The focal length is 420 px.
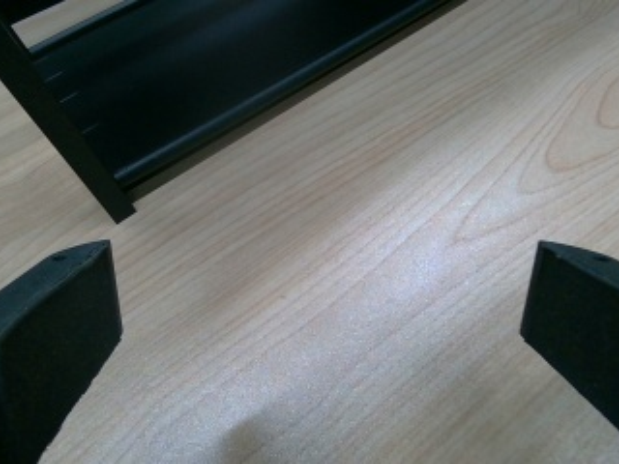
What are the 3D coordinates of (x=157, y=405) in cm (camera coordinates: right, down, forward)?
(-4.8, 5.4, 12.8)

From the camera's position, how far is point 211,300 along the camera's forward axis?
15.1 cm

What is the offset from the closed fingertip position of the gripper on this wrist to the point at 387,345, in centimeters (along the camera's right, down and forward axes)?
(2.3, 2.8, 1.8)

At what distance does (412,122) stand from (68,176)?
18.1 cm

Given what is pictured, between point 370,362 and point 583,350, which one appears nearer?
point 583,350

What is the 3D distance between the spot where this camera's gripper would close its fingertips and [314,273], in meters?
0.04

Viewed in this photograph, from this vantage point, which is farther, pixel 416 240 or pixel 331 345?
pixel 416 240

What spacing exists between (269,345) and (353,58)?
0.600ft

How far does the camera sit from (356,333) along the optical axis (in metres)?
0.14

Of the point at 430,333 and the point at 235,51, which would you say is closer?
the point at 430,333

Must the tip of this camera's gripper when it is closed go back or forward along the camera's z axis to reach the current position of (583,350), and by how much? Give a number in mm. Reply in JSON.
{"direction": "back", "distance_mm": 35}

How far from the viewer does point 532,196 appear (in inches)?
6.36

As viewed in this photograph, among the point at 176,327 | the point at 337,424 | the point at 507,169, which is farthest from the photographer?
the point at 507,169

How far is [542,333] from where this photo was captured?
88 millimetres

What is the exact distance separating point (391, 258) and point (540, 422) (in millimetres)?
64

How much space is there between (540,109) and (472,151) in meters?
0.04

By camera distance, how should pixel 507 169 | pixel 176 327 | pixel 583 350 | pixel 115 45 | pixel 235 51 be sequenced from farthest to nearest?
pixel 115 45 → pixel 235 51 → pixel 507 169 → pixel 176 327 → pixel 583 350

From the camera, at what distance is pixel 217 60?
10.06 inches

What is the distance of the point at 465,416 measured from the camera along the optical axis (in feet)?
0.38

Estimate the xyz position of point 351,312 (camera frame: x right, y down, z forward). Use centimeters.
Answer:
(1.3, 2.7, 14.0)

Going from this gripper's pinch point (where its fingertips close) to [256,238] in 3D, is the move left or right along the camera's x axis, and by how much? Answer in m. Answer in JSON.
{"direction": "left", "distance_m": 0.023}

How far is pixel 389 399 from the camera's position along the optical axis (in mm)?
121

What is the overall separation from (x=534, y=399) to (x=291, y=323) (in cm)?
7.2

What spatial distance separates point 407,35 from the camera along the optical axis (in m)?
0.26

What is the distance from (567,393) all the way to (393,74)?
174mm

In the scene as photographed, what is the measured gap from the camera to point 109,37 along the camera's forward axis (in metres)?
0.32

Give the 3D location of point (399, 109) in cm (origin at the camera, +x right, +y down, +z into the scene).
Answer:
(4.4, -6.0, 21.0)
